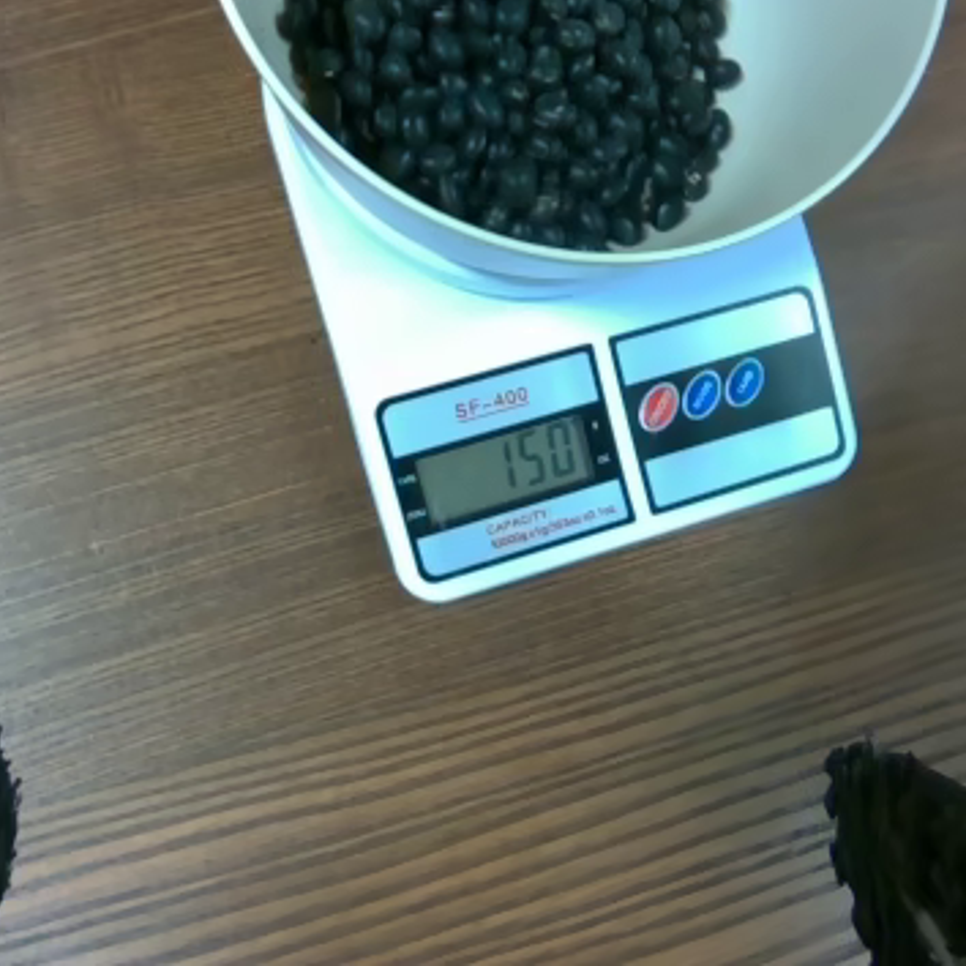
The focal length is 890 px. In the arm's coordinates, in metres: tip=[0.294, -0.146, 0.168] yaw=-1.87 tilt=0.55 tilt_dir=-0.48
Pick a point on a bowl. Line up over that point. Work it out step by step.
Bowl: pixel (852, 135)
Spot straight below the gripper: (378, 634)
Offset right in the image ≈ 0.100 m
Offset up in the image ≈ 0.120 m
Image right, in the arm's axes = (cos(yaw), sin(yaw)) = (cos(-1.87), sin(-1.87)) = (-0.295, -0.956)
Image up, in the arm's axes = (-sin(yaw), cos(yaw)) = (0.956, -0.295)
Move = offset right × image right + offset up × image up = 0.100 × (-0.295, -0.956) + 0.120 × (0.956, -0.295) = (0.085, -0.131) m
Target = tip + move = (0.294, -0.146) + (0.085, -0.131) = (0.379, -0.277) m
Distance to move = √(0.085² + (-0.131)²) = 0.156 m
Lined up before the move (within 0.02 m)? 0.156 ≥ 0.02, so no
